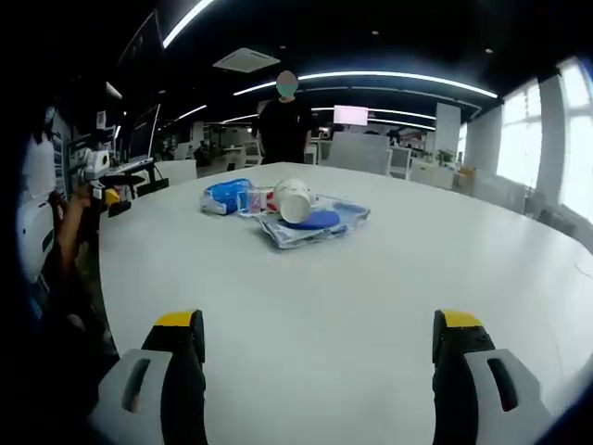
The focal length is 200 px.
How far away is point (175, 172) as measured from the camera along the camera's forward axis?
1812 mm

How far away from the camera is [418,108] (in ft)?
13.917

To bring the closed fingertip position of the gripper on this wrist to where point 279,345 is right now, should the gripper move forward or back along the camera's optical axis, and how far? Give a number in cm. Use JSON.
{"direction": "forward", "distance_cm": 2.4}

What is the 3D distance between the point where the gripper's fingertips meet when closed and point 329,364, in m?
0.061

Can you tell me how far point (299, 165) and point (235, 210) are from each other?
2.650 feet

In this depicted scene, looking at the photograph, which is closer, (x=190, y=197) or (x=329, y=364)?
(x=329, y=364)

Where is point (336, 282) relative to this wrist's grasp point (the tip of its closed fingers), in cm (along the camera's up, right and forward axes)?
(-1.4, 2.1, 10.7)

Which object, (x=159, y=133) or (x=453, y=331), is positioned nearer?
(x=453, y=331)

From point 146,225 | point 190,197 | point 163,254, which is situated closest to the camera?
point 163,254

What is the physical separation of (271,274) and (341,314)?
10.4 centimetres

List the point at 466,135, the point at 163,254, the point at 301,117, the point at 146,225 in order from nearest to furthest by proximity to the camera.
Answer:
the point at 163,254 < the point at 146,225 < the point at 301,117 < the point at 466,135

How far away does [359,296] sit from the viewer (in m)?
0.212

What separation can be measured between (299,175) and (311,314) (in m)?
0.724

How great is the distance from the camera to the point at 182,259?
0.836 ft

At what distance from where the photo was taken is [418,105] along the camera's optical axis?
4.190 m

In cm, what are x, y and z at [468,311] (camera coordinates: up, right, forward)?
(-10.7, 19.8, 17.0)

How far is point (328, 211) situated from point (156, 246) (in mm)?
349

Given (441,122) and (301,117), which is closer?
(301,117)

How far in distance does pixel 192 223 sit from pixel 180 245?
0.308 feet

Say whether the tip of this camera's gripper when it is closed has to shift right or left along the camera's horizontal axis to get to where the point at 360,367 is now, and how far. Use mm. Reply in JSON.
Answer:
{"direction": "right", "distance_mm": 31}

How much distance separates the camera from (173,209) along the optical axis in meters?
0.444

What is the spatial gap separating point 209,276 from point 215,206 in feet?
0.746

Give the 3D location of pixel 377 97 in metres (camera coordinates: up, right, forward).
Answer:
(3.676, 1.907, 4.516)

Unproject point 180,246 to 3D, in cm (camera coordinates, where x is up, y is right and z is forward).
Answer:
(-3.5, -22.9, 28.8)

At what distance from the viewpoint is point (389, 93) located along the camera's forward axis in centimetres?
431.1

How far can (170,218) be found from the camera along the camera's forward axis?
39.3 centimetres

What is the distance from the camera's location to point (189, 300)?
0.607 feet
